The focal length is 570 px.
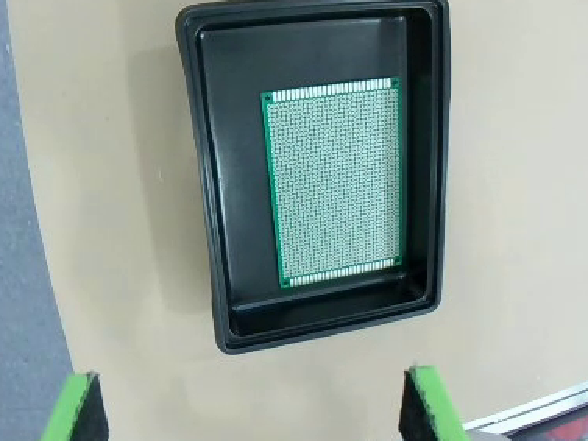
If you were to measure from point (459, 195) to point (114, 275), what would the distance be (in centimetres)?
21.9

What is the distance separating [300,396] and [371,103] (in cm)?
20.7

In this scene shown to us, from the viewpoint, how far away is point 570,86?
0.34 meters

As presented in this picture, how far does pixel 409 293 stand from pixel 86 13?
24.8cm

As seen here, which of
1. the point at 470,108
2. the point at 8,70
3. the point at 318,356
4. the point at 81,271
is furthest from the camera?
the point at 8,70

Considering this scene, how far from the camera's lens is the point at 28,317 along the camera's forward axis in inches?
48.34

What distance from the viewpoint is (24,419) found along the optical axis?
4.401ft

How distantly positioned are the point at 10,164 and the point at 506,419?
1.04 metres

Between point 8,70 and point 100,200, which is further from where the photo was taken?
point 8,70

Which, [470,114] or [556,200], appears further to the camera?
[556,200]

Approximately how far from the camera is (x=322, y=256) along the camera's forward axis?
1.113 feet

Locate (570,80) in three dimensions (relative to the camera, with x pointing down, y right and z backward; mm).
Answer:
(-93, 188, -341)

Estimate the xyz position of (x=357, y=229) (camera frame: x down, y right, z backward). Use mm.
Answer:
(6, 39, -339)

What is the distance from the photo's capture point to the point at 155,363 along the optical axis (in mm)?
343

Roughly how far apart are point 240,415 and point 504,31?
0.31m

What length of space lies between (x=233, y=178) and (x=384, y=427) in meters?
0.24

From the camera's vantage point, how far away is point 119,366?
0.34 metres

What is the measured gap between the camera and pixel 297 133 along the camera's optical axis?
0.999 ft

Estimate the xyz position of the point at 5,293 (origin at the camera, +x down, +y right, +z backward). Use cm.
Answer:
(17.6, -67.4, -118.9)

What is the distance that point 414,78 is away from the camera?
30.2cm

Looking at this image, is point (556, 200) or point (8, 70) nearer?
point (556, 200)

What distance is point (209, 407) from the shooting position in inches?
14.46

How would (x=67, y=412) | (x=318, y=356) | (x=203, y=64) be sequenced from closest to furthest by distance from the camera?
1. (x=67, y=412)
2. (x=203, y=64)
3. (x=318, y=356)
